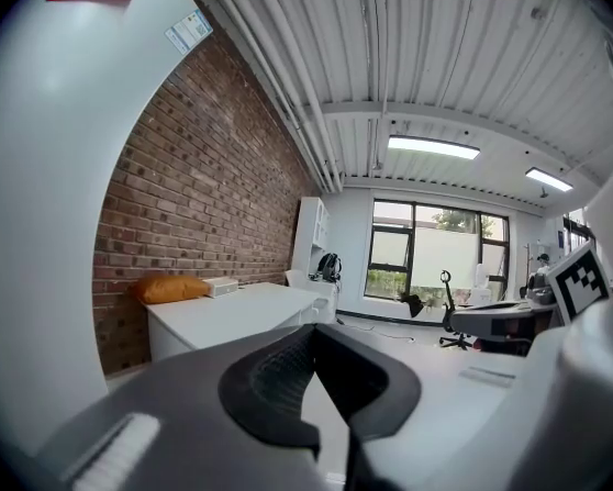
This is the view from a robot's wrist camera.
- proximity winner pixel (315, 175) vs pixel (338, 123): pixel (338, 123)
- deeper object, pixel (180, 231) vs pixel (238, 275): pixel (238, 275)
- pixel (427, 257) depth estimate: 307 cm
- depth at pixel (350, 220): 335 cm
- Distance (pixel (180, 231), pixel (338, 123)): 227 cm
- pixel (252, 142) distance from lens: 124 cm
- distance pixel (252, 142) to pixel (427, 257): 376 cm
